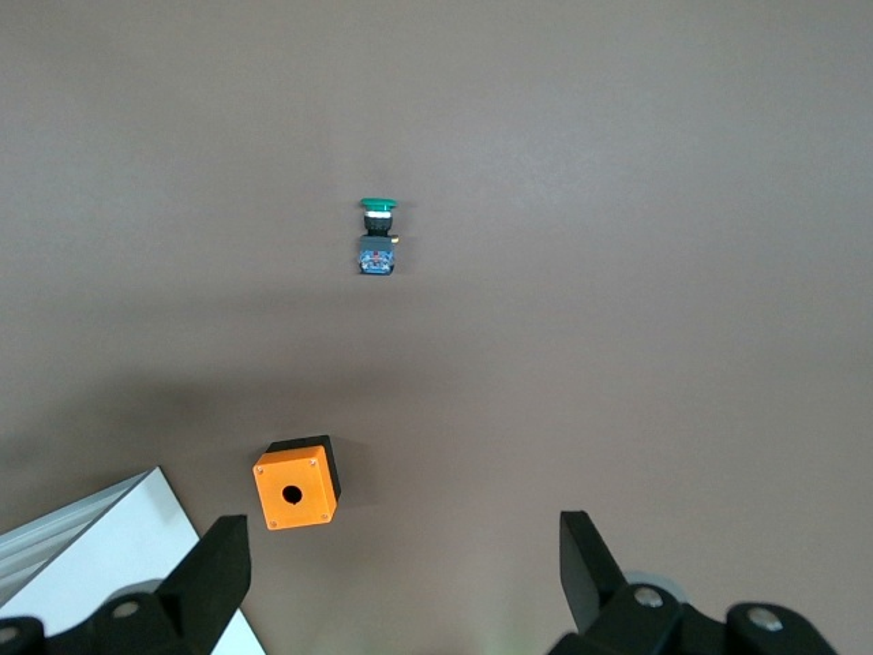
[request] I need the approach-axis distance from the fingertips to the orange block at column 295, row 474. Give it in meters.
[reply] about 0.39 m
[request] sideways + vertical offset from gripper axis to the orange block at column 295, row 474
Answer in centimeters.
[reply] left: 14 cm and down: 14 cm
